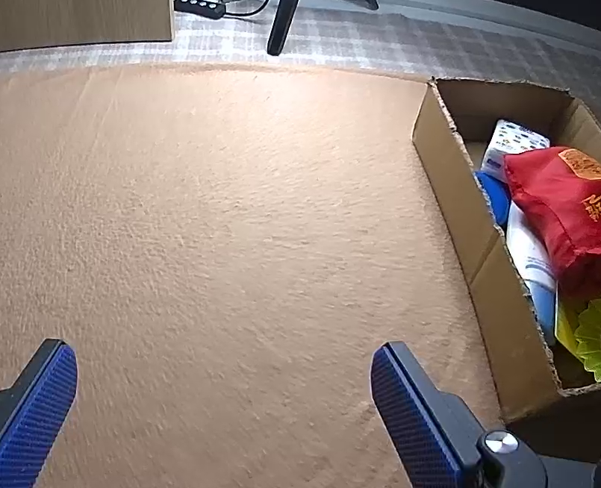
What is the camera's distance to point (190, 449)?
22.0cm

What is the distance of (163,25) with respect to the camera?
1.378 ft

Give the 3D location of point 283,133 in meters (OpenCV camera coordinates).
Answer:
(-0.012, -0.087, 0.359)

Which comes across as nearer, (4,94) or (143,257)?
(143,257)

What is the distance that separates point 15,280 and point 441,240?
0.953 ft

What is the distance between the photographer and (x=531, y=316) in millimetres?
216

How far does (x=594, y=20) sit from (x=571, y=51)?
6.62 inches

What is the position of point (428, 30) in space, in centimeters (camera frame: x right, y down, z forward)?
(16.2, -24.8, 49.7)

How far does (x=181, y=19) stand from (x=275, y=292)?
0.353m

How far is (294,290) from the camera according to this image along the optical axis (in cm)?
28.2

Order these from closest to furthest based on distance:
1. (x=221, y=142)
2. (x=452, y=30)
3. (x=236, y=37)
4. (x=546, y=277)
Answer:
(x=546, y=277) < (x=221, y=142) < (x=236, y=37) < (x=452, y=30)

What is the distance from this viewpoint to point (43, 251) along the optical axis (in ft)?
0.905

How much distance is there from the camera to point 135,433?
0.723ft

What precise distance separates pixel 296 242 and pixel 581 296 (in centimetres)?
19.1

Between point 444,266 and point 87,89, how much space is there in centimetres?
33.9

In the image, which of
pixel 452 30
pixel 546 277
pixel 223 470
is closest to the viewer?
pixel 223 470

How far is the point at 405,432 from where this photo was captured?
92 millimetres

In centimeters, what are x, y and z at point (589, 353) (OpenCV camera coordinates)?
(18.3, 6.9, 24.3)

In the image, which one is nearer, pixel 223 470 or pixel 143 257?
pixel 223 470

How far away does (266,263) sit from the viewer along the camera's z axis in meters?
0.291

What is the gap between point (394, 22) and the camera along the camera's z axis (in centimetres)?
49.9

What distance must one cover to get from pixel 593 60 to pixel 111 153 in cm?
65.7

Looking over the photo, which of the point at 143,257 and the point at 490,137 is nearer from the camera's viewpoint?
the point at 143,257
